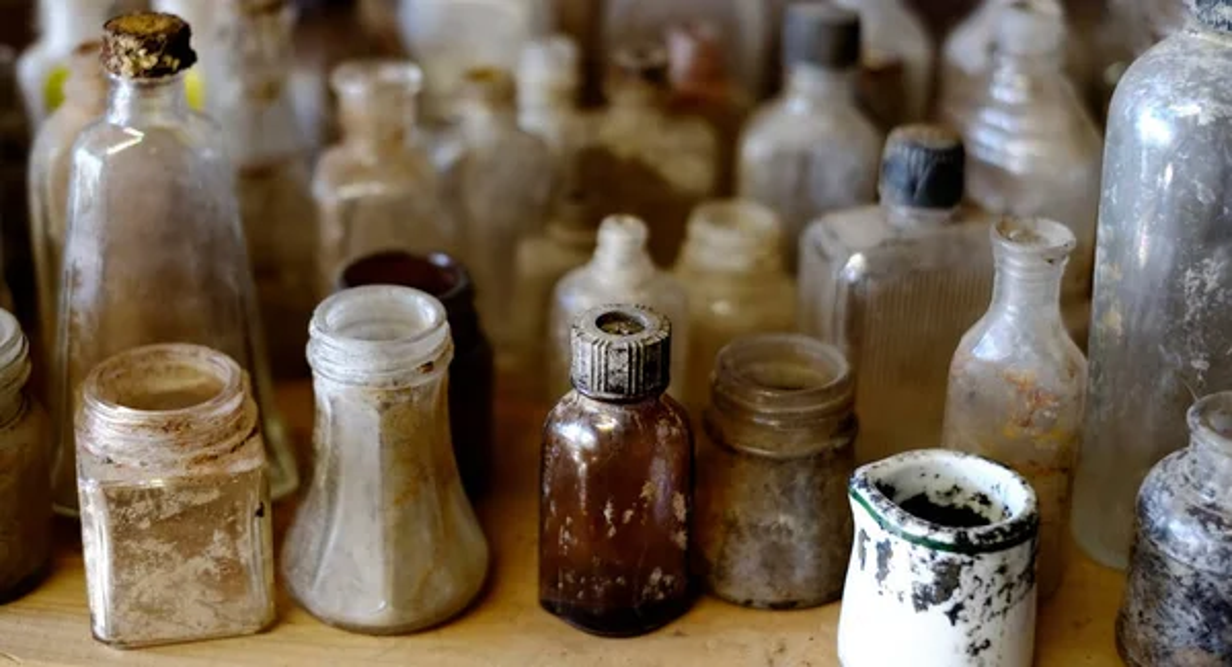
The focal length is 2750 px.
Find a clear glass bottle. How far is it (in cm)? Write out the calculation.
Pixel: (155, 237)
Edge pixels: (72, 512), (142, 15)
Apparent size = sqrt((142 - 72)**2 + (512 - 15)**2) = 502 px
Real size ~ 13.1 cm
Depth = focal length * real size / apparent size = 2750 * 13.1 / 502 = 71.8 cm
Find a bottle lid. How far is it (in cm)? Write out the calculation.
Pixel: (621, 354)
Edge pixels: (573, 360), (670, 345)
Apparent size = sqrt((670 - 573)**2 + (360 - 345)**2) = 98 px
Real size ~ 2.3 cm
Depth = focal length * real size / apparent size = 2750 * 2.3 / 98 = 64.5 cm
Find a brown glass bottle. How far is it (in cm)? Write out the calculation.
Pixel: (614, 483)
Edge pixels: (614, 635), (623, 306)
Apparent size = sqrt((623 - 614)**2 + (635 - 306)**2) = 329 px
Real size ~ 8.1 cm
Depth = focal length * real size / apparent size = 2750 * 8.1 / 329 = 67.7 cm
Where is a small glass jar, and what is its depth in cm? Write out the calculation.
Pixel: (385, 471)
Edge pixels: (380, 286), (389, 631)
Apparent size = sqrt((389 - 380)**2 + (631 - 286)**2) = 345 px
Real size ~ 8.6 cm
Depth = focal length * real size / apparent size = 2750 * 8.6 / 345 = 68.6 cm
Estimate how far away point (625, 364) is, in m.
0.66
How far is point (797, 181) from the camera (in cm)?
82.8
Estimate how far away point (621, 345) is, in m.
0.66
